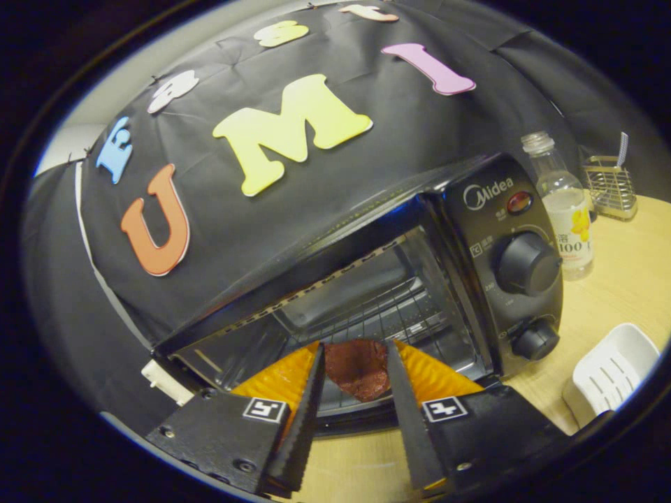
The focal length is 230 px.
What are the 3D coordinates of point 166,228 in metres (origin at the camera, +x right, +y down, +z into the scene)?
(-0.475, -0.074, 0.489)

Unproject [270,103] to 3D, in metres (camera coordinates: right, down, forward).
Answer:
(-0.173, -0.423, 0.432)

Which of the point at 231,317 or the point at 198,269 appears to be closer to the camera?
the point at 231,317

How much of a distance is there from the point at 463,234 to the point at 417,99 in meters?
0.527

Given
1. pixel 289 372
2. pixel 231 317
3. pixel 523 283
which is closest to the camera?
pixel 523 283

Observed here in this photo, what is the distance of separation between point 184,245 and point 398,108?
2.159 feet

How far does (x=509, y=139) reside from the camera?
15.11 inches

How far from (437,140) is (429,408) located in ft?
1.782

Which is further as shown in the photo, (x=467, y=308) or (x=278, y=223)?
(x=278, y=223)

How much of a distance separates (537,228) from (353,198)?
1.317ft

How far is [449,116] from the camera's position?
39.6cm

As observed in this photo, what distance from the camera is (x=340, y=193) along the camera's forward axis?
46.4 centimetres

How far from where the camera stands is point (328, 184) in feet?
1.518

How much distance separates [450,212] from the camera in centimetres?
9.2

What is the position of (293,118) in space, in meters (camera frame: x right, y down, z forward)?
(-0.107, -0.358, 0.438)

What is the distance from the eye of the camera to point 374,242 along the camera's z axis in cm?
10.8

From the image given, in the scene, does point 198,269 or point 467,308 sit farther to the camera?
point 198,269

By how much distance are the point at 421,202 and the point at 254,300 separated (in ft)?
0.374

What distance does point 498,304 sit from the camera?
10.1cm

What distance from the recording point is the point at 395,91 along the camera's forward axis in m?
0.399

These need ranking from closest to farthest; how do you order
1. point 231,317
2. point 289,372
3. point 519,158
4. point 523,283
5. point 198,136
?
point 523,283 → point 289,372 → point 231,317 → point 519,158 → point 198,136

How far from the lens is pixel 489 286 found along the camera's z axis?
9.9 cm

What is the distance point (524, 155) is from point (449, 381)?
66.0 centimetres
